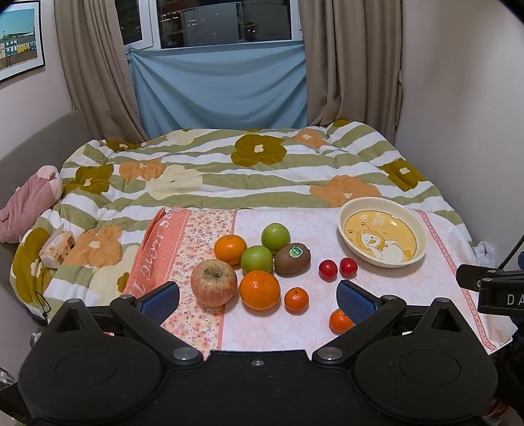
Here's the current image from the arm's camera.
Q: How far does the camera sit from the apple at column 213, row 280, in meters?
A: 0.335 m
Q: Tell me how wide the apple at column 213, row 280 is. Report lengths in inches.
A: 2.7 in
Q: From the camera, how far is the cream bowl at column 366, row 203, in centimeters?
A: 50.7 cm
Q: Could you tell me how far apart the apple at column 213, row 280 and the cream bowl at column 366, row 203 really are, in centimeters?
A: 37.3 cm
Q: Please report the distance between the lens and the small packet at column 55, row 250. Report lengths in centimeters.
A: 60.6 cm
